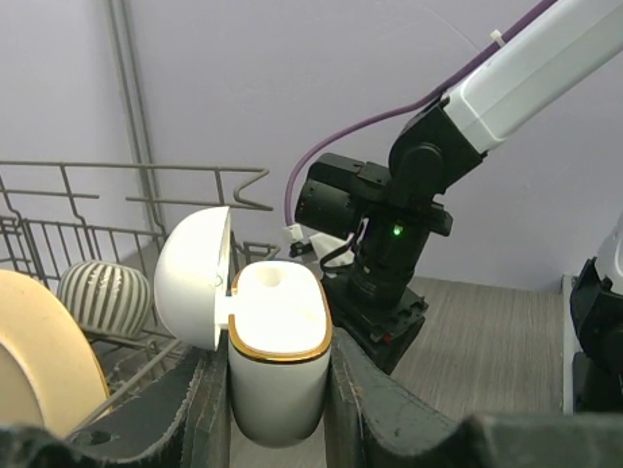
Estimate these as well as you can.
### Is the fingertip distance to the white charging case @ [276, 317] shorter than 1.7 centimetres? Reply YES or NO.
NO

